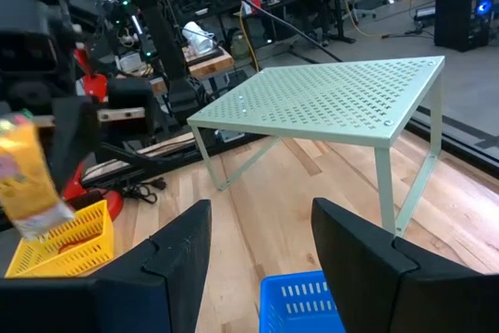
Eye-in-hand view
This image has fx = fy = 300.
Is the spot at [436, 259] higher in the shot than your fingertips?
Nope.
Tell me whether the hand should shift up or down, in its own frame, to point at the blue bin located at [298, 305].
You'd move down.
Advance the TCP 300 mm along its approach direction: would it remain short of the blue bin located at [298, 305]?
Nope
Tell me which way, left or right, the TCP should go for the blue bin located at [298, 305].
I'd say right.
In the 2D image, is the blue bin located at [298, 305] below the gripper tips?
Yep.
